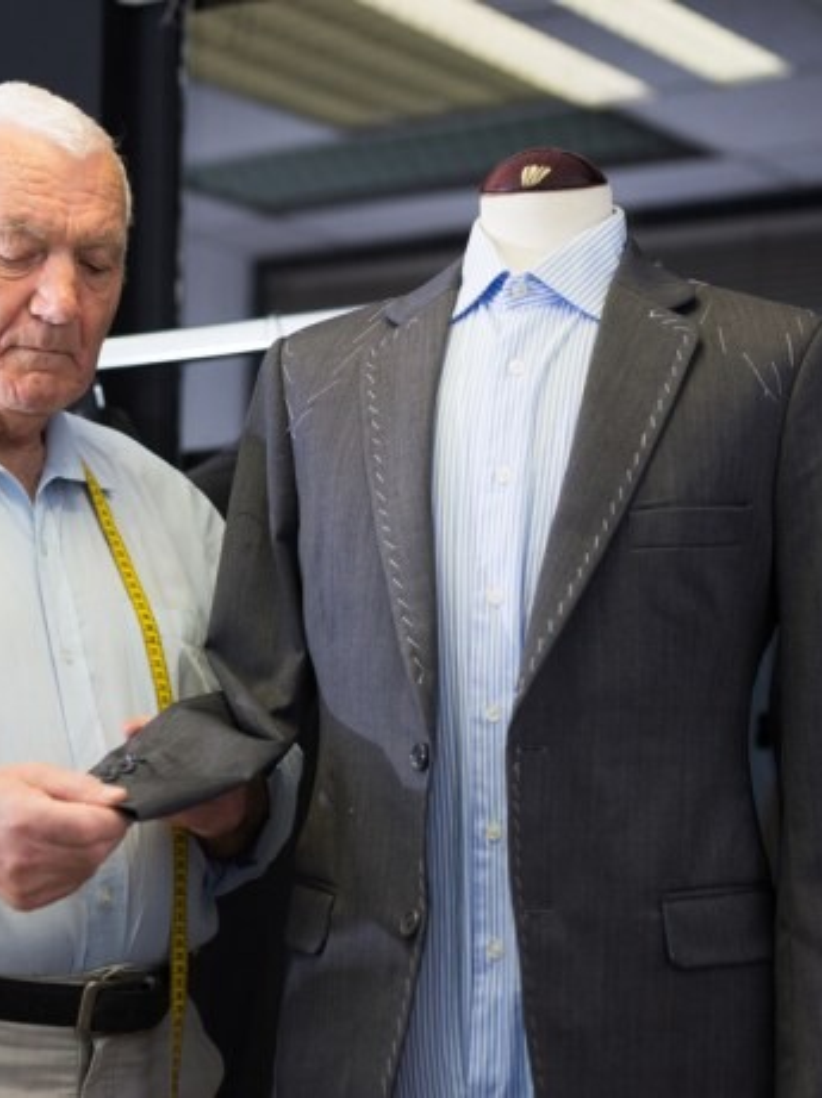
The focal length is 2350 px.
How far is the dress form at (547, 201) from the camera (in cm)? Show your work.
Endpoints: (486, 238), (597, 168)
Physical size ~ 12.7 cm
Apparent size = sqrt((597 - 486)**2 + (238 - 168)**2) = 131 px
Distance from the camera = focal length * physical size / apparent size = 2350 * 12.7 / 131 = 227.8 cm
